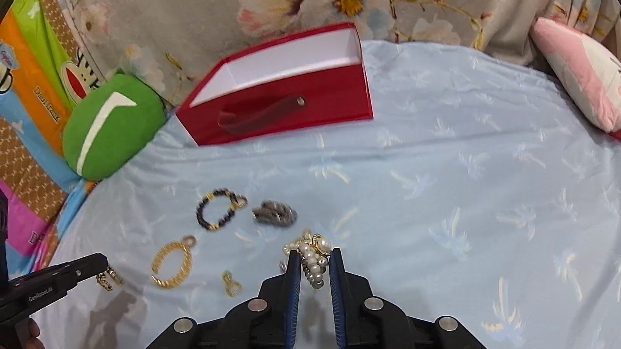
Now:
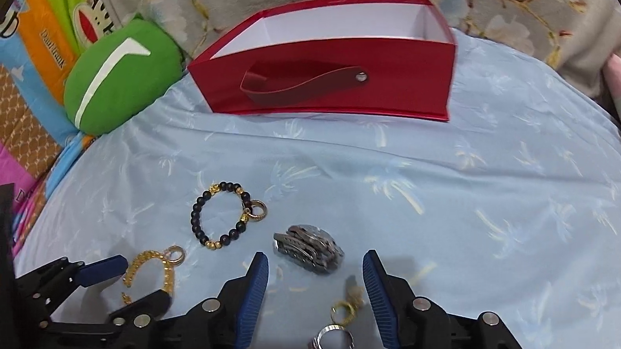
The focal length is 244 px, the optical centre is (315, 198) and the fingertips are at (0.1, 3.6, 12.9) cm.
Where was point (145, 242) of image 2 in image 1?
[163, 241]
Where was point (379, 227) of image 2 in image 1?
[319, 195]
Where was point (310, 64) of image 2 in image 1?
[265, 98]
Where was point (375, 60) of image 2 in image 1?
[309, 87]
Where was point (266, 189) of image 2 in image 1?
[245, 188]
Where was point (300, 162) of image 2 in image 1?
[265, 167]
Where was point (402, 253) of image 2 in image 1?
[334, 207]
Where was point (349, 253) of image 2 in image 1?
[300, 213]
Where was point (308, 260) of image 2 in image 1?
[275, 220]
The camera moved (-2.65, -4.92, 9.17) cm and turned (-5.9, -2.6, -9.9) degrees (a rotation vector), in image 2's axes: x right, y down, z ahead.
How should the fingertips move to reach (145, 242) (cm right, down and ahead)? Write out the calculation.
In image 1: (163, 241)
Lens distortion: too large to triangulate
Depth ~ 19.0 cm
Right of the camera ~ -16.3 cm
Down from the camera ~ 4.3 cm
Offset = (right, down, depth) - fingertips = (-16.3, 4.3, 19.0) - (0.1, 3.6, 12.9) = (-16.4, 0.7, 6.1) cm
Is that point where the fingertips would close? no
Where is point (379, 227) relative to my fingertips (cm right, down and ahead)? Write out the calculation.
In image 1: (319, 195)
Lens distortion: small
Corrected for the turn = (319, 195) rotated by (5.9, 2.6, 9.9) degrees = (333, 172)
Disparity in y = 172 - 227 = -55 px
Pixels from centre = 172 - 198 = -26 px
Depth = (focal length * move down - pixels from centre * move ahead) / disparity = (244 * (-4.92) - (-26) * 9.17) / (-55) = (-1200.48 - (-238.42)) / (-55) = -962.06 / (-55) = 17.5 cm
Right of the camera ~ 4.8 cm
Down from the camera ~ 2.1 cm
Offset = (right, down, depth) - fingertips = (4.8, 2.1, 17.5) - (0.1, 3.6, 12.9) = (4.7, -1.5, 4.6) cm
Is that point where the fingertips would close? no
